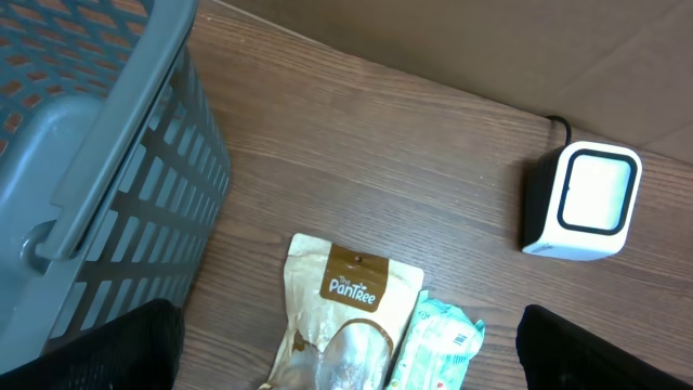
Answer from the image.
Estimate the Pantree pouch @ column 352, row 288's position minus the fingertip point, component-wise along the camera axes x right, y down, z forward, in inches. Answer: (0.2, 2.5, 10.7)
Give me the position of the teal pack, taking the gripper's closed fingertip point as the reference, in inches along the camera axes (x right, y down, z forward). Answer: (4.1, 4.7, 10.9)
